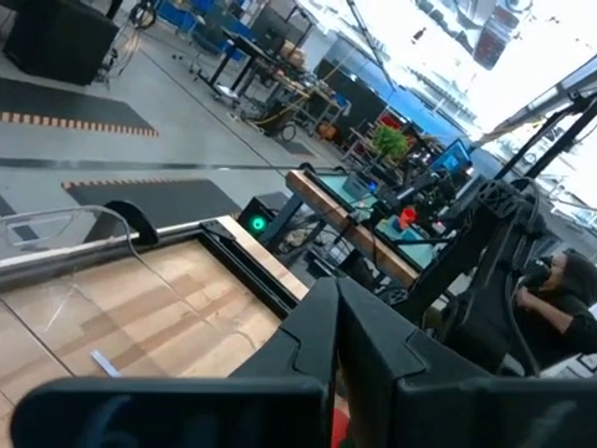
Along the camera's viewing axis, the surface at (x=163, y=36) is 535.3 centimeters out.
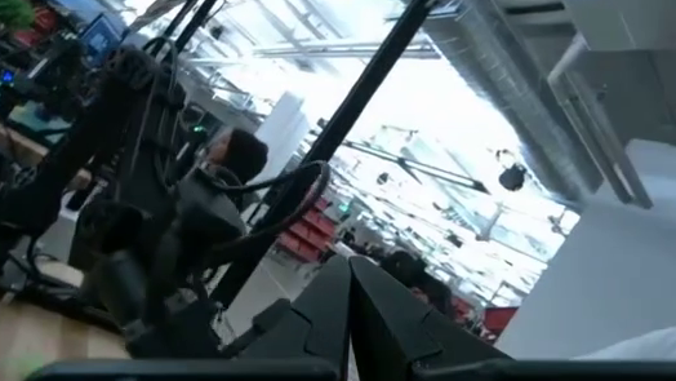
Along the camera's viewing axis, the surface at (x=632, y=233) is 334.2 centimeters out.
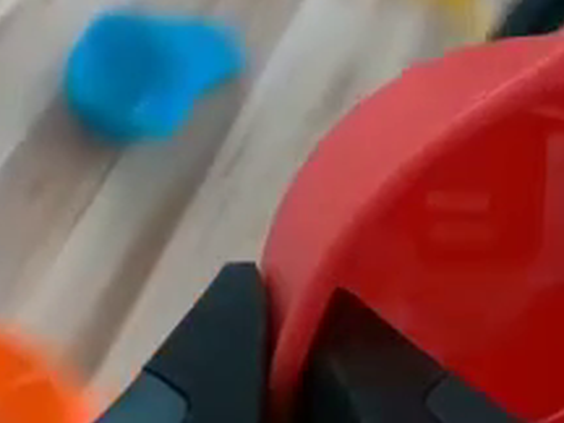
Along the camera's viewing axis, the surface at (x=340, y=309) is 9.2 centimeters out.
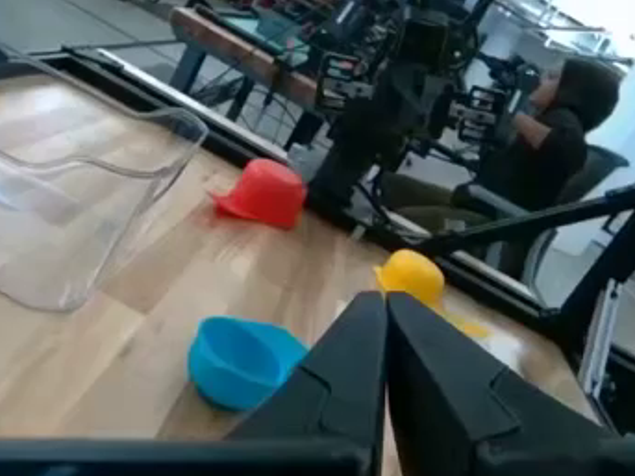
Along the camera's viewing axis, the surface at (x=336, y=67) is 58.2 centimeters out.
